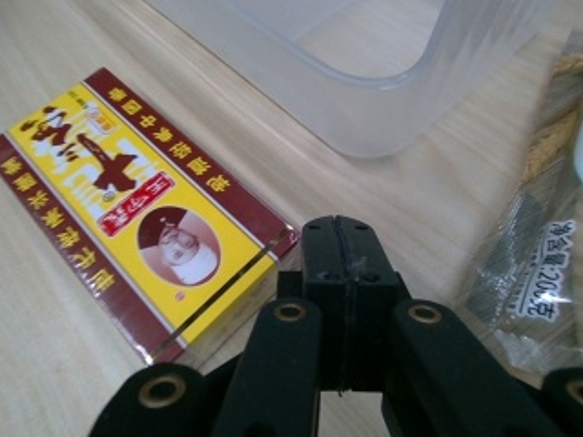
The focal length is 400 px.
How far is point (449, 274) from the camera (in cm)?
14.1
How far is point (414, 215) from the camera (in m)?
0.152
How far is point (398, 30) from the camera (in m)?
0.199
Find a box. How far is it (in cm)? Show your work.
Pixel: (173, 244)
Opposite edges: (73, 269), (210, 157)
Apparent size = sqrt((210 - 73)^2 + (269 - 157)^2) = 177 px
True size ≈ 5.8 cm
Depth = focal length * true size / apparent size = 400 * 5.8 / 177 = 13.1 cm
